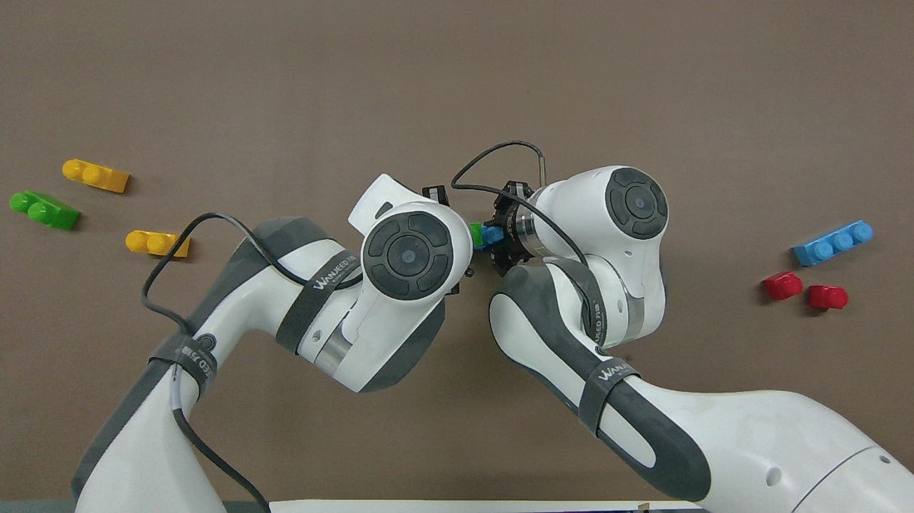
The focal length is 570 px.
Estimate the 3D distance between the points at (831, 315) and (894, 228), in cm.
16.3
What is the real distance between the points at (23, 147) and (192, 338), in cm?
72.8
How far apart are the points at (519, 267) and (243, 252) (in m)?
0.236
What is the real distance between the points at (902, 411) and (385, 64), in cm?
92.7
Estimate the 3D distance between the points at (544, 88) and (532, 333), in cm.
49.0
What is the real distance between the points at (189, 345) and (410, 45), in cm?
59.9
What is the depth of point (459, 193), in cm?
86.3
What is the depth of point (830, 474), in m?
0.361
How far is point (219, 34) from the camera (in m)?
0.888
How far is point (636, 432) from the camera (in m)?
0.421
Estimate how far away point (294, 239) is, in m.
0.478
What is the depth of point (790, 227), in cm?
85.1
